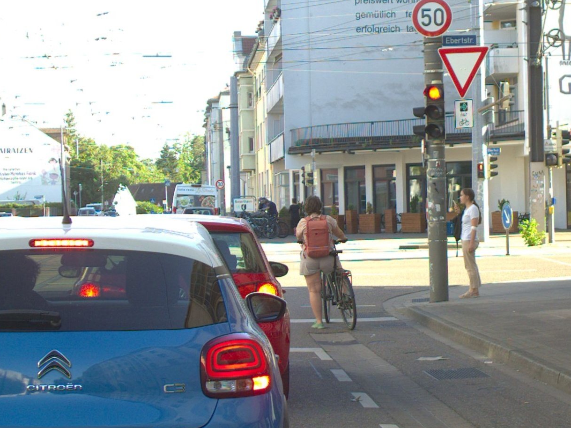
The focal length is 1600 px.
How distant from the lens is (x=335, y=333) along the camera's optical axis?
65.0 feet

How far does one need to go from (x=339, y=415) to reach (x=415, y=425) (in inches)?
30.2

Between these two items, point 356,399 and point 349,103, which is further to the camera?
point 349,103

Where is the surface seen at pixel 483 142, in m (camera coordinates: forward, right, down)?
(64.76, 8.00, -2.86)

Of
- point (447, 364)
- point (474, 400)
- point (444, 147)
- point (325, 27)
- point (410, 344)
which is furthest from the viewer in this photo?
point (325, 27)

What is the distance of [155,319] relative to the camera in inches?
229

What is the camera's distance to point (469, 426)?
1146 cm

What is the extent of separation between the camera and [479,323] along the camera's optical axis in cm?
1871

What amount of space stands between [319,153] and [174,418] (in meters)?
68.6

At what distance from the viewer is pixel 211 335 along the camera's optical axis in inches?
232

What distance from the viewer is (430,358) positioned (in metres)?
16.2

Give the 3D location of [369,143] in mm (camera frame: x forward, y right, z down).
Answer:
(68515, 3590, -2987)

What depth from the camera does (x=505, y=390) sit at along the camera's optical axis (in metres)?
13.1

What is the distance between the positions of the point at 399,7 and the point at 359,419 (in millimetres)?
63560

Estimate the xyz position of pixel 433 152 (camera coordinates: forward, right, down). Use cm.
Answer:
(6987, 642, -265)

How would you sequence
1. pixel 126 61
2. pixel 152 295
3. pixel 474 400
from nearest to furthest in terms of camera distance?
pixel 152 295, pixel 474 400, pixel 126 61

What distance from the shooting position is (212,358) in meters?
5.75

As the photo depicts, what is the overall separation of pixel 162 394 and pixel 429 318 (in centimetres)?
1572

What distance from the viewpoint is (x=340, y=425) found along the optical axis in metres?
11.4

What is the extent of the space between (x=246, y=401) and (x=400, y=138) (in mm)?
68711

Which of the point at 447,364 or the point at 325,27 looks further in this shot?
the point at 325,27

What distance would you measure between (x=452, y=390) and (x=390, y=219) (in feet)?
177
